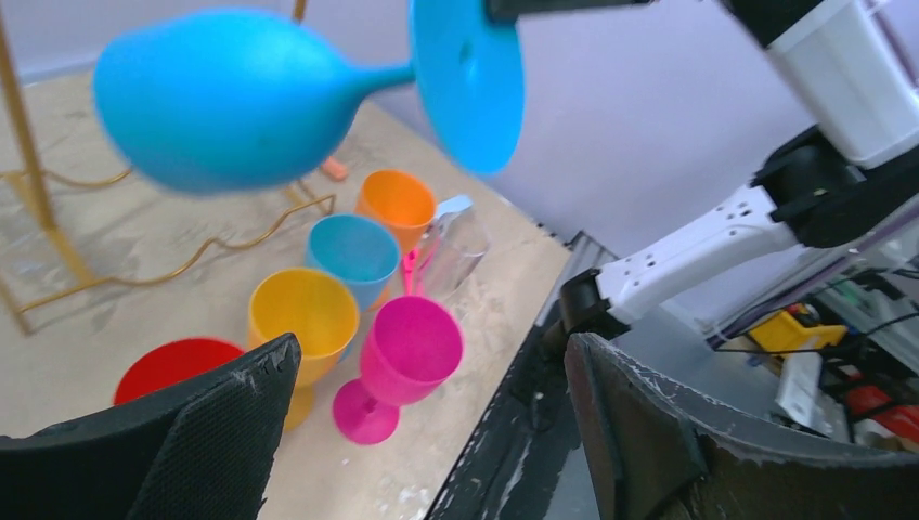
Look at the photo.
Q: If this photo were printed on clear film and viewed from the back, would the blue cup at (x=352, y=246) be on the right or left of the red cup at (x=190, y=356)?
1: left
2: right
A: 1
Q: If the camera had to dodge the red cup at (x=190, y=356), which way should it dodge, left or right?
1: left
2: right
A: 2
